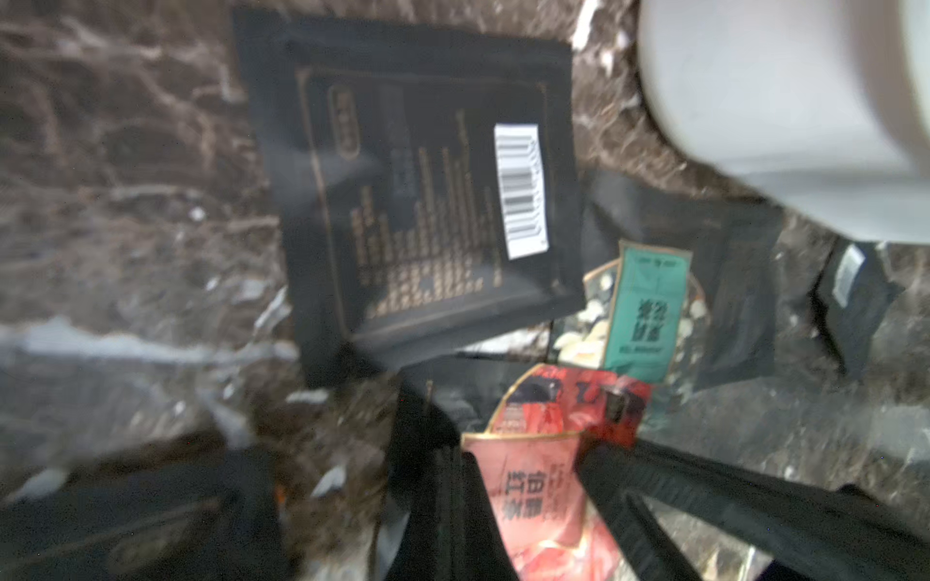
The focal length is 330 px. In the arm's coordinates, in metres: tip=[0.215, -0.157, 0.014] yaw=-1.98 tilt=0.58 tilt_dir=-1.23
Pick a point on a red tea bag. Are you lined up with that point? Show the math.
Red tea bag: pixel (538, 497)
Spot straight below the gripper: (453, 461)
Offset right in the picture ~ 0.024 m
Offset up in the picture ~ -0.012 m
Picture right, in the arm's axes = (cos(yaw), sin(yaw)) = (cos(-1.98), sin(-1.98)) = (-0.398, -0.917)
Picture up, in the arm's axes = (-sin(yaw), cos(yaw)) = (0.917, -0.398)
Move = offset right * picture right + offset up * picture up = 0.024 * (-0.398, -0.917) + (-0.012) * (0.917, -0.398) = (-0.021, -0.017) m
Goal = tip + move = (0.215, -0.157) + (-0.021, -0.017) = (0.194, -0.174) m
Length of the move = sqrt((-0.021)**2 + (-0.017)**2) = 0.027 m
Lined up (within 0.02 m)? 0.027 >= 0.02, so no
